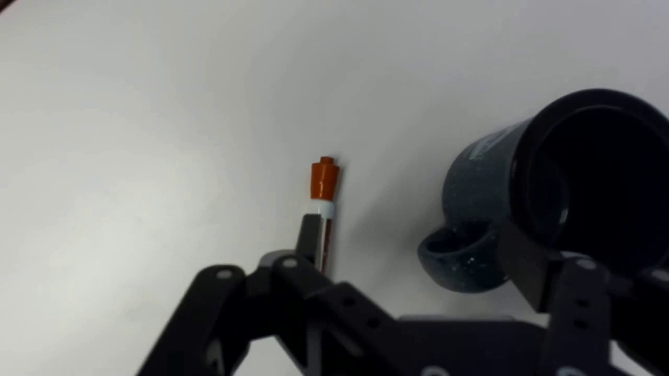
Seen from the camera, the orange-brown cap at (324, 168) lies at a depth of 251 millimeters.
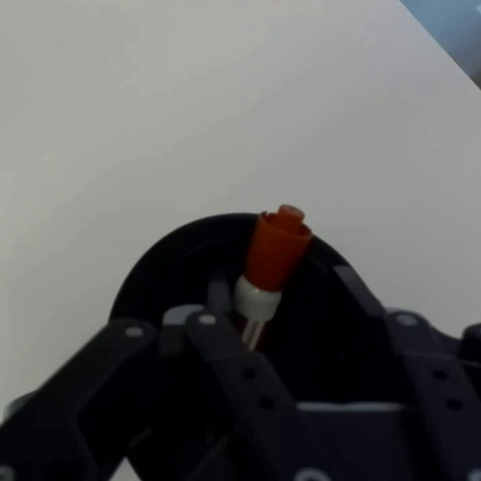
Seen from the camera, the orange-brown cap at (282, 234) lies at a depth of 157 millimeters.
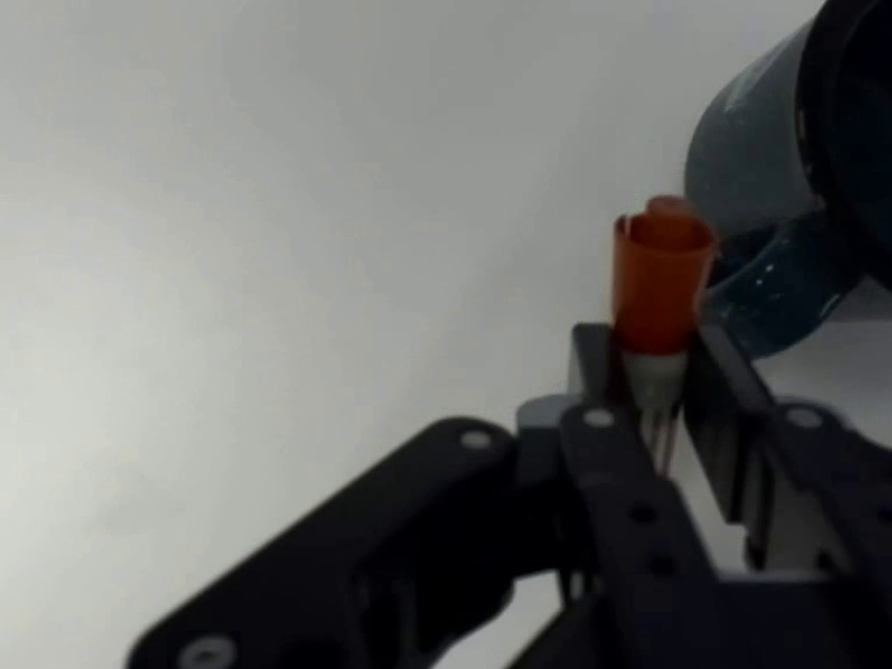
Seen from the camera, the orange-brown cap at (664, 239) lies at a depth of 162 millimeters.
